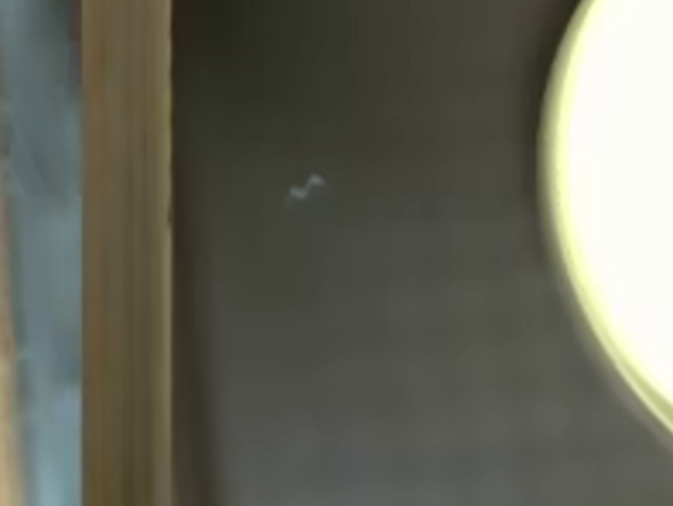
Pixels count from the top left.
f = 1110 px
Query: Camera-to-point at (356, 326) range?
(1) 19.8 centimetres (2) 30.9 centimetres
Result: 2
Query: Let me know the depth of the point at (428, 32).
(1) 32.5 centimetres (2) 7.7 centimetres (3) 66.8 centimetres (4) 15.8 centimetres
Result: 1
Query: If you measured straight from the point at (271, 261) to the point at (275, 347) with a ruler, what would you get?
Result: 2.3 centimetres
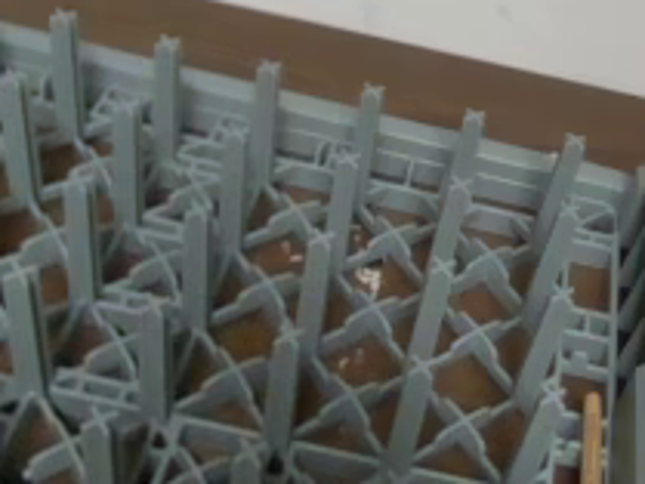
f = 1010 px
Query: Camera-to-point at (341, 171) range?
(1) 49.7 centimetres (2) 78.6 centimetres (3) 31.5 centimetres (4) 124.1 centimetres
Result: 1
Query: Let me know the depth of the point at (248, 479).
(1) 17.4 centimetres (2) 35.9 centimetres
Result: 2
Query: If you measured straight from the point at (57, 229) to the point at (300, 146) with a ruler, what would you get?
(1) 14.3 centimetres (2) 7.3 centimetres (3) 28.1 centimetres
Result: 1
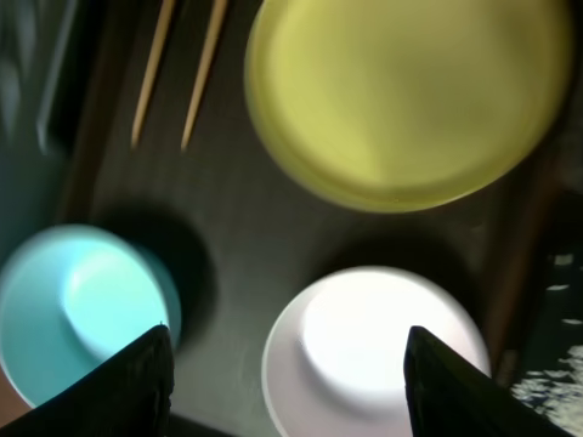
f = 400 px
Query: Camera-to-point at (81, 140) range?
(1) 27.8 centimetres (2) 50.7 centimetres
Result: 1
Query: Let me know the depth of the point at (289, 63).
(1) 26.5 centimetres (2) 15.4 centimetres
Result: 1
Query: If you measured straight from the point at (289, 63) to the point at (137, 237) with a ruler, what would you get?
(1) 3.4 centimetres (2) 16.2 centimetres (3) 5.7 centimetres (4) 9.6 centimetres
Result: 2
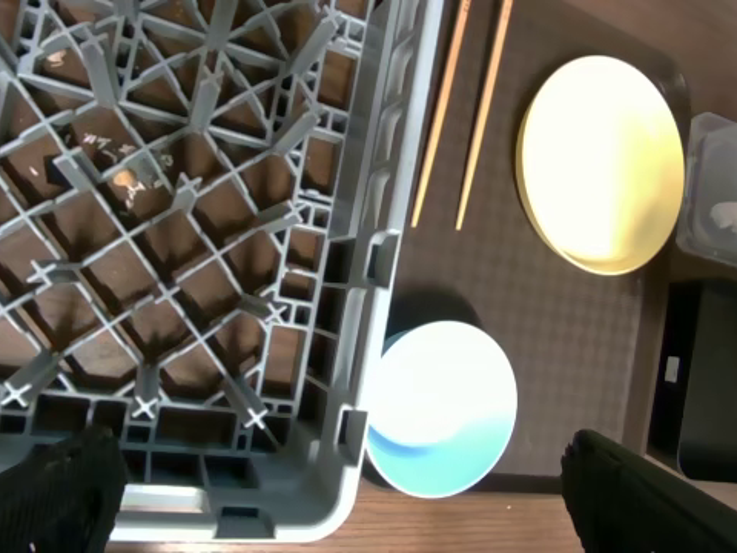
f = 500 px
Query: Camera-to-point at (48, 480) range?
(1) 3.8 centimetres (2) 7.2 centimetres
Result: 2
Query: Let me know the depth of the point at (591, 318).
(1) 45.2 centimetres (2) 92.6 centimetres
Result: 1
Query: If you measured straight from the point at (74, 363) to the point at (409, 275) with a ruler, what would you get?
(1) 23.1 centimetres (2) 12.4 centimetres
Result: 1
